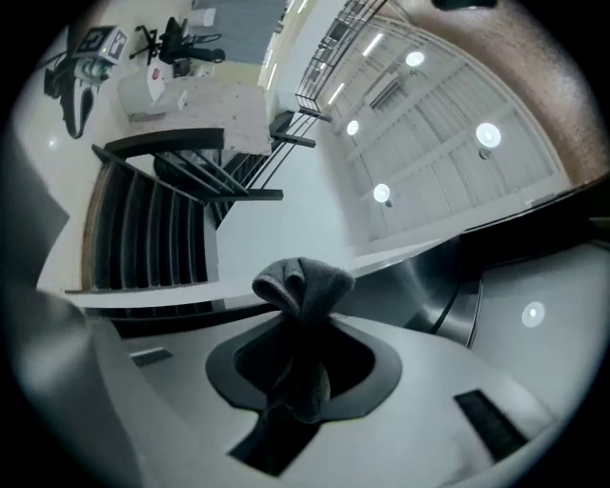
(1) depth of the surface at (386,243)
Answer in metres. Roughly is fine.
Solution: ~4.1 m.
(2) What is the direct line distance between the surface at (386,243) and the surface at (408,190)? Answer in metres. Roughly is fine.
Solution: ~1.8 m.
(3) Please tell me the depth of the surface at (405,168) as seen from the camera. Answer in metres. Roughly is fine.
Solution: ~3.5 m.
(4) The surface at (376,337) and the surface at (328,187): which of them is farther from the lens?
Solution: The surface at (328,187).
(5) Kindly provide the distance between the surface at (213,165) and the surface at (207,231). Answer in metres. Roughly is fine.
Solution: ~1.1 m.
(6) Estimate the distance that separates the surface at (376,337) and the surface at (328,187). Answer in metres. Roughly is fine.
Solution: ~4.4 m.
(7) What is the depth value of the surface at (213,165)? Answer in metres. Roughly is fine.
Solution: ~1.4 m.
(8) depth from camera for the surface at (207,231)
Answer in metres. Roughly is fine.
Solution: ~2.1 m.
